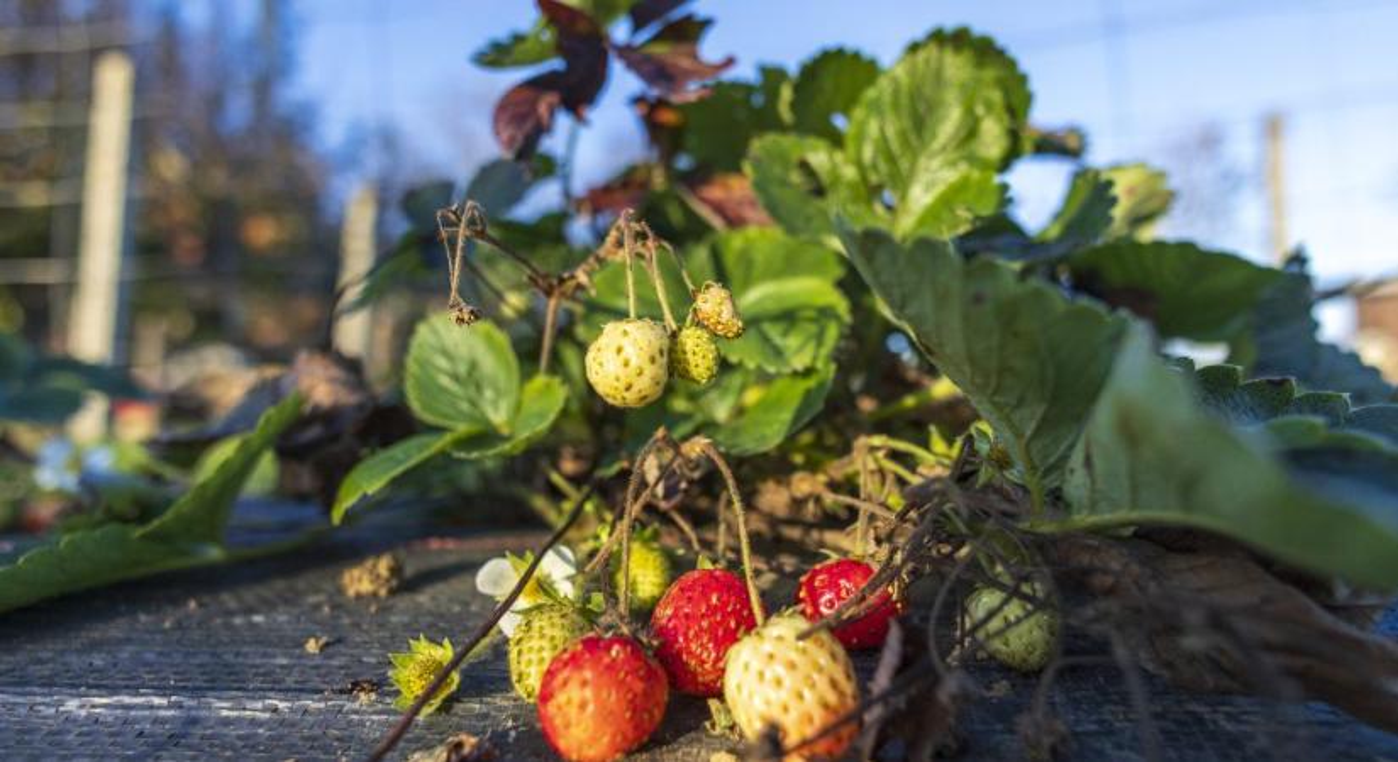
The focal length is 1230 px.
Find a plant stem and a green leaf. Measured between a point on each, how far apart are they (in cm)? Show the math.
Plant stem: pixel (741, 529), depth ≈ 22.9 cm
Green leaf: pixel (997, 342), depth ≈ 20.7 cm
Gap in the image plane ≈ 5.4 cm
Depth gap = 22.9 - 20.7 = 2.2 cm
Total distance = √(gap in the image plane² + depth gap²) = √(5.4² + 2.2²) = 5.8 cm
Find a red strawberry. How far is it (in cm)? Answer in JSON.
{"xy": [700, 629], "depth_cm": 22.8}
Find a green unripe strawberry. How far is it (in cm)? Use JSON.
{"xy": [541, 644], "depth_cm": 23.1}
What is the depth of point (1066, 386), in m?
0.211
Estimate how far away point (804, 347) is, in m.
0.324
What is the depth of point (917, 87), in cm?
37.4
